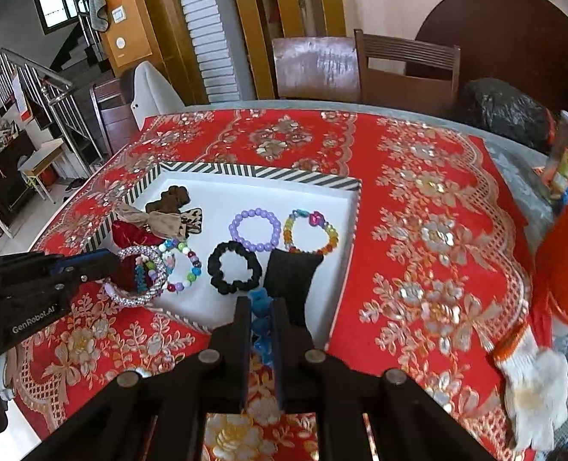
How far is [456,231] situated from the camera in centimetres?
28.9

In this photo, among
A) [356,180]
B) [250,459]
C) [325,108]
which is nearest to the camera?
[250,459]

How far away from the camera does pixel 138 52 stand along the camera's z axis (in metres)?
0.919

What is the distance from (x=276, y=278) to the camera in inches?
9.51

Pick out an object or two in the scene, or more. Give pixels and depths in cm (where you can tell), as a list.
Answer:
- rainbow bracelet (311,232)
- white glove (533,377)
- blue bracelet (261,307)
- black pouch (293,277): 23.8 cm
- purple bead bracelet (255,230)
- red floral tablecloth (417,245): 28.4 cm

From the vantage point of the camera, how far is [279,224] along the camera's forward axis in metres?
0.317

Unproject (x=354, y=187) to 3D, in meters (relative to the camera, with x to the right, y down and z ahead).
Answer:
(0.091, -0.054, 0.324)

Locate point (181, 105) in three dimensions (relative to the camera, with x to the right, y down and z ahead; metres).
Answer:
(-0.436, -0.556, 0.998)

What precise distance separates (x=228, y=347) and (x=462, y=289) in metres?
0.269

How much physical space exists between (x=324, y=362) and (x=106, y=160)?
255.0 cm

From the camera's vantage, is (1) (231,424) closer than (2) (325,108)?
Yes

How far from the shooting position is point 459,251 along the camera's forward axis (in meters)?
0.270

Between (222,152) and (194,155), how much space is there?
0.059 meters

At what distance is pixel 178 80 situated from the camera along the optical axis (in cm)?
105.0

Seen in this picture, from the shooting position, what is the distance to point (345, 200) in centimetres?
33.7

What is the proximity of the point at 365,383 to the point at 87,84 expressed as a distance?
3796 millimetres

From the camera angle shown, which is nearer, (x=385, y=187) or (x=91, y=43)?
(x=385, y=187)

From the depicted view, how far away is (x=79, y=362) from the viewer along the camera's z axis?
209 mm
